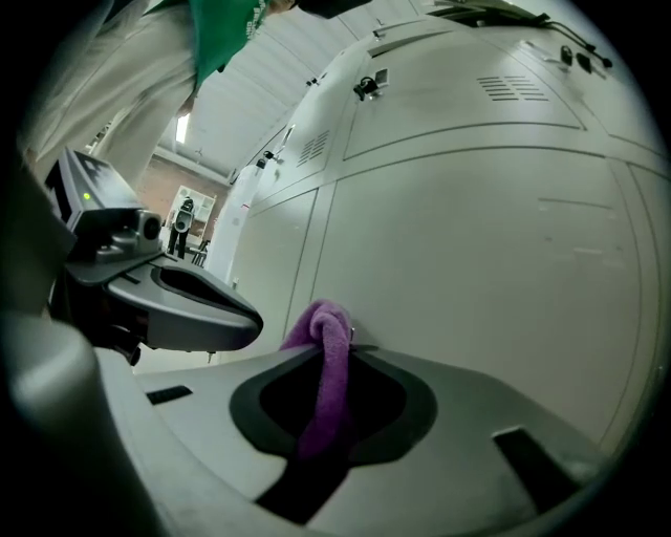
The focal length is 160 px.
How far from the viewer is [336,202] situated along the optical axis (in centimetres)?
16.1

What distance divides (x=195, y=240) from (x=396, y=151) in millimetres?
4429

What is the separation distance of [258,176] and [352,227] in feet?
5.121

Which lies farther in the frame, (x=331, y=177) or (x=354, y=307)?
(x=331, y=177)

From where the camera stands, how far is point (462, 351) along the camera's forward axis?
6.8cm

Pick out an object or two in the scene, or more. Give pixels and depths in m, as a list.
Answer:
- purple cloth (326, 351): 0.093 m
- pale grey locker door (472, 261): 0.076 m

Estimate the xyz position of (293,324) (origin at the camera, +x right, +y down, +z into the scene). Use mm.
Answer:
(-46, 62, 159)

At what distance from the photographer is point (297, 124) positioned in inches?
13.61

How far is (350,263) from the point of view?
131 millimetres

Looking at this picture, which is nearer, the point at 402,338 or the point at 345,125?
the point at 402,338

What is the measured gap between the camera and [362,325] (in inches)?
4.41

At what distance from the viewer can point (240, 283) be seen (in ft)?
0.928

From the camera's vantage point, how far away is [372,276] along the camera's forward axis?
0.116 meters

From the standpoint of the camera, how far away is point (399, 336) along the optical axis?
0.094 m

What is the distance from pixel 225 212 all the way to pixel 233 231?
172 mm

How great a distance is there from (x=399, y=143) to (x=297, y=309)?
198 millimetres

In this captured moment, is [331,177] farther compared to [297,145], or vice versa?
[297,145]

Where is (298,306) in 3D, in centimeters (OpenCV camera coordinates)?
(-4.0, 4.2, 16.0)
